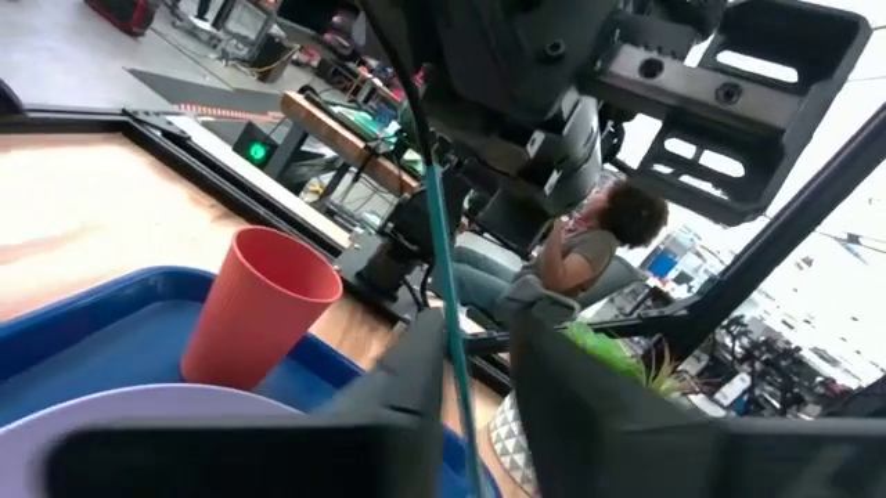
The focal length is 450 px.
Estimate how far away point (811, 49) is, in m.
0.133
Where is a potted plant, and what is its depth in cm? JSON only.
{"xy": [601, 340], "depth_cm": 47.4}
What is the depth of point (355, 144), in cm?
149.5
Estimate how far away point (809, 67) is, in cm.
13.2
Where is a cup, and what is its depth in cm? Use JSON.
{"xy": [274, 289], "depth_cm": 27.3}
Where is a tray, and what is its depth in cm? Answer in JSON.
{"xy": [100, 343], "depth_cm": 28.9}
